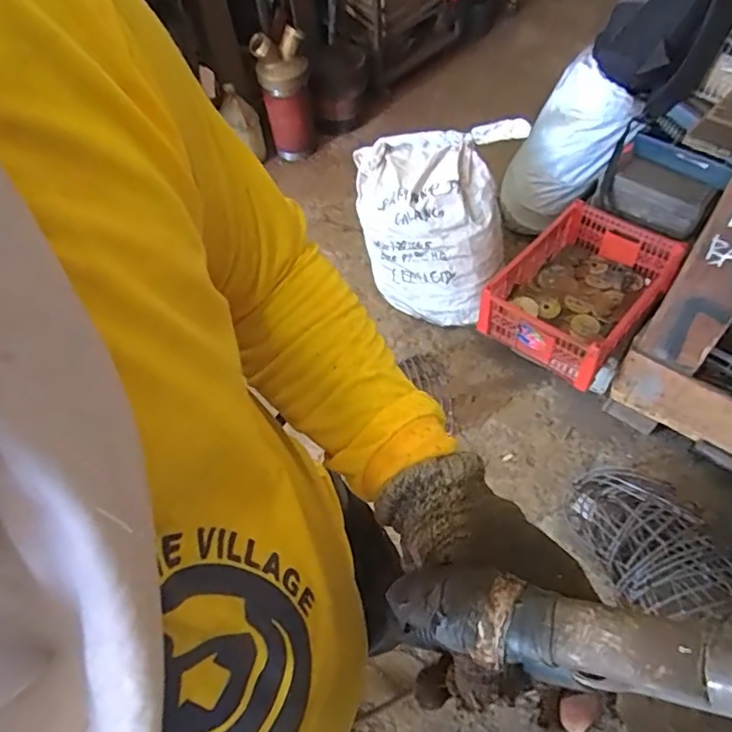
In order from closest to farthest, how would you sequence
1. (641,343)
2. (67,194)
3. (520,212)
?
(67,194) < (641,343) < (520,212)

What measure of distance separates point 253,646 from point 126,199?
204 millimetres

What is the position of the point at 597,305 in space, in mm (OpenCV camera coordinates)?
(593, -155, 1457)

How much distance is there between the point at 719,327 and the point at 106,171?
119.1 cm

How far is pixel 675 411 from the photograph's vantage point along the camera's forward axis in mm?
1285

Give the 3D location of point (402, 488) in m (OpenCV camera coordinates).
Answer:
(0.021, 0.069, 0.321)

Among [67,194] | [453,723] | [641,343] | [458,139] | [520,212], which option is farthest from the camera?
[520,212]

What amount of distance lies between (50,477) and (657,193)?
1579 millimetres

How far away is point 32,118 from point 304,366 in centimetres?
21.5

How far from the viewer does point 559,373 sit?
4.476 ft

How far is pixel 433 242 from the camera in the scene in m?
1.468

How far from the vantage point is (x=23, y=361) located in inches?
5.88

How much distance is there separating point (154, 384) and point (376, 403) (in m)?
0.163

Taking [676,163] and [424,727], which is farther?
[676,163]

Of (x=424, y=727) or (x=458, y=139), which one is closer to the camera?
(x=424, y=727)

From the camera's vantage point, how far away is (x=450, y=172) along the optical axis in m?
1.428

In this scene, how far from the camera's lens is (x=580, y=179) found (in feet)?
5.135

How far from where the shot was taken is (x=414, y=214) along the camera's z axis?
1447 mm

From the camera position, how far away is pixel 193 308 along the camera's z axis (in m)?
0.223

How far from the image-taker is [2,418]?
0.143 metres

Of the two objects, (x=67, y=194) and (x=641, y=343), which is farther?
(x=641, y=343)

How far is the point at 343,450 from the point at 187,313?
0.157m

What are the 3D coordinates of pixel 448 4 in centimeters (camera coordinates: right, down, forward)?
(30.5, -134.2, 211.2)
